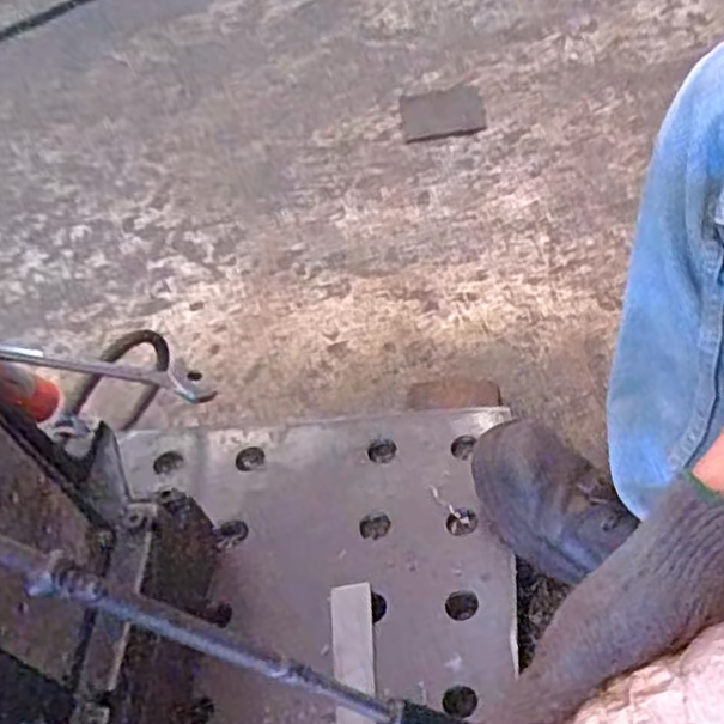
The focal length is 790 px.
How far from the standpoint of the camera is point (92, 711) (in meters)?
0.506

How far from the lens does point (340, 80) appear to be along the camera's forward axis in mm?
1332

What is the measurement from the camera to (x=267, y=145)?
1.239 meters

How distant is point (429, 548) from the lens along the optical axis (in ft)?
2.128

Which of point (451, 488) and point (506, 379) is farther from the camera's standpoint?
point (506, 379)

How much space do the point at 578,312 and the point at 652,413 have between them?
1.300 feet

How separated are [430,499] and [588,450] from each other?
205 mm

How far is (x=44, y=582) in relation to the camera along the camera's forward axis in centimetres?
32.9

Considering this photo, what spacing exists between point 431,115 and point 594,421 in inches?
23.55

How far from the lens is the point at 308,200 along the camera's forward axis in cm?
114.5

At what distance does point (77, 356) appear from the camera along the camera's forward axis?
1.028 metres

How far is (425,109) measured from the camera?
122.3 cm

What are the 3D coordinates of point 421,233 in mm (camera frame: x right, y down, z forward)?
(85, -162, 1050)

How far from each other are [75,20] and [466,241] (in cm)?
89.8

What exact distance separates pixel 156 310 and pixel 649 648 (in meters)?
0.855

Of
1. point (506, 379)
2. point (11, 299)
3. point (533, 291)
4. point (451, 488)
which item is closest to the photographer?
point (451, 488)

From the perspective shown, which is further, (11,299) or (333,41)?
(333,41)

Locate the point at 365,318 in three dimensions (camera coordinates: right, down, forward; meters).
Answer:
(0.012, -0.048, 0.968)

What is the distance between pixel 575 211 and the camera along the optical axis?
3.377ft

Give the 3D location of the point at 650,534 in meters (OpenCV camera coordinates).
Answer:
(0.128, 0.076, 0.329)

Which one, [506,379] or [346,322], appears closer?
[506,379]

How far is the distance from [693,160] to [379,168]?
787mm

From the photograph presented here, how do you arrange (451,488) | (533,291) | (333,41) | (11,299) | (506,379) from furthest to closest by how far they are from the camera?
(333,41), (11,299), (533,291), (506,379), (451,488)
